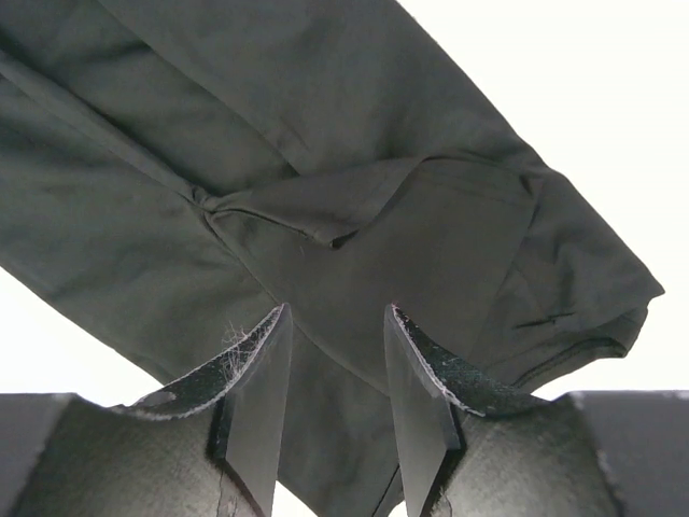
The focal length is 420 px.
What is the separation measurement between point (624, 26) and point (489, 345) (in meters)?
0.19

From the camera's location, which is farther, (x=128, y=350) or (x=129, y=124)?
(x=128, y=350)

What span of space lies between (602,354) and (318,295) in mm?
179

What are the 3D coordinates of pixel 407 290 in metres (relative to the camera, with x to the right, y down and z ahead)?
(0.037, 0.018, 0.242)

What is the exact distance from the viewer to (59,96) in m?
0.21

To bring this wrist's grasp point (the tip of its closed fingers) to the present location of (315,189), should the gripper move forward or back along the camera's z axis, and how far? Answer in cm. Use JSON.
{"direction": "forward", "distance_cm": 7.7}

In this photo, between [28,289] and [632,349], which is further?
[632,349]

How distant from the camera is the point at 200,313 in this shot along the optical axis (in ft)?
0.78

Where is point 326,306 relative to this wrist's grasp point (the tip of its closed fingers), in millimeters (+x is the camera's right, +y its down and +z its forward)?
(-7, 6, 93)

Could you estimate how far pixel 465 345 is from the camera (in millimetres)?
252

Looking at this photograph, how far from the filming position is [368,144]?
22.2cm

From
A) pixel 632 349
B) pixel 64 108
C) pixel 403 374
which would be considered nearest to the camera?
pixel 403 374

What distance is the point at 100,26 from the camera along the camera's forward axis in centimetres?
20.2

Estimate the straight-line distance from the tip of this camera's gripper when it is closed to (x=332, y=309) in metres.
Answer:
0.09

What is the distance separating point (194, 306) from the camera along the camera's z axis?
23.7 cm

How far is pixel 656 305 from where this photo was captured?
0.26 metres

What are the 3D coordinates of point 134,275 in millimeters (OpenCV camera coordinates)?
(-115, 9, 231)

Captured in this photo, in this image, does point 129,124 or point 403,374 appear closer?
point 403,374

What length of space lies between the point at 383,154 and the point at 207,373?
0.17m

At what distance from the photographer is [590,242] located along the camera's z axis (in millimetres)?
242

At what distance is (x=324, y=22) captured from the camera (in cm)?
20.8

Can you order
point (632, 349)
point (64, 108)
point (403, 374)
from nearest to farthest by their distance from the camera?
point (403, 374) → point (64, 108) → point (632, 349)

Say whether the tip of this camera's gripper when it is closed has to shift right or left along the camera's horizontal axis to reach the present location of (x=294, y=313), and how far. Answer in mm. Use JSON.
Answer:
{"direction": "left", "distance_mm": 26}

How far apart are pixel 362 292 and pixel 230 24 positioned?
0.15 metres

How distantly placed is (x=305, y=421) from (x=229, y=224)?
0.13 meters

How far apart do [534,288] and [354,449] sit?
0.15 m

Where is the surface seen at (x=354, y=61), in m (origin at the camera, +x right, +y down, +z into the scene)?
(0.006, -0.100, 0.213)
